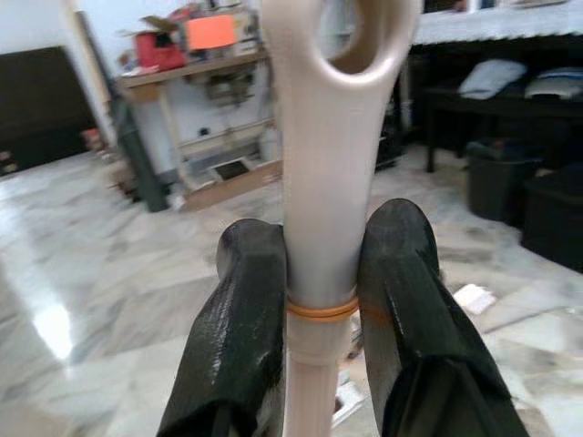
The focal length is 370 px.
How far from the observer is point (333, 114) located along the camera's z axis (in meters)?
0.07

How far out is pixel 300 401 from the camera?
12.5cm

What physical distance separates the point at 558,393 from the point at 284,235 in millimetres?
1081

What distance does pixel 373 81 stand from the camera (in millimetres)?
66

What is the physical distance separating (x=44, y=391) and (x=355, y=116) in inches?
53.82

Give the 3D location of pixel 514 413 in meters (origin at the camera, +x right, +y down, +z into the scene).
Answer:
(0.041, 0.037, 0.069)

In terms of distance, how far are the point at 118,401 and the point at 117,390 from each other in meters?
0.04

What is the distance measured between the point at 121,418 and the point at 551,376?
108.9cm

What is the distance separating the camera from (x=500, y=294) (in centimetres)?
114.7

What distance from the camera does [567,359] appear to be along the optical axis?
0.93 meters

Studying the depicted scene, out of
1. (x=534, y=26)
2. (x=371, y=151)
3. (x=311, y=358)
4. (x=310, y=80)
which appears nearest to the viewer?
(x=310, y=80)

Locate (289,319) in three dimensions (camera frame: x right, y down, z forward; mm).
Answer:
(-1, 27, 99)

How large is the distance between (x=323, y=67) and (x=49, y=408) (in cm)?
131.0

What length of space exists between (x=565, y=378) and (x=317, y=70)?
1.14m

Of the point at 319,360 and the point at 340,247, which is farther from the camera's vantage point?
the point at 319,360

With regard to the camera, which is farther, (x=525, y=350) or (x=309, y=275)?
(x=525, y=350)

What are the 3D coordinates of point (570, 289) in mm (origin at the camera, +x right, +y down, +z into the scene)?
(835, 219, 1117)

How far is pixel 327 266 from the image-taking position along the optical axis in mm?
86

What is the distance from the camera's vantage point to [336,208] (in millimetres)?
81

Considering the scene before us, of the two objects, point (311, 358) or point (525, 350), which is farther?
point (525, 350)

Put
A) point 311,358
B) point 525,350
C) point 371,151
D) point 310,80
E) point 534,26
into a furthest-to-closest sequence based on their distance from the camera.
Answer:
point 534,26
point 525,350
point 311,358
point 371,151
point 310,80

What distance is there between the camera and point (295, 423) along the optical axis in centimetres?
13.4

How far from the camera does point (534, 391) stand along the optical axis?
2.901ft
